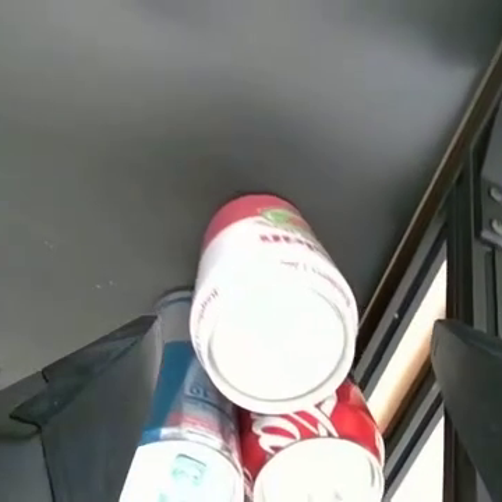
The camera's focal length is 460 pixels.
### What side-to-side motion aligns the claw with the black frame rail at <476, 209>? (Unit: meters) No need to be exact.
Approximately 0.10 meters right.

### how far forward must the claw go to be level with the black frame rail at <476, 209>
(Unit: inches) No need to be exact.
Estimated 5 inches.

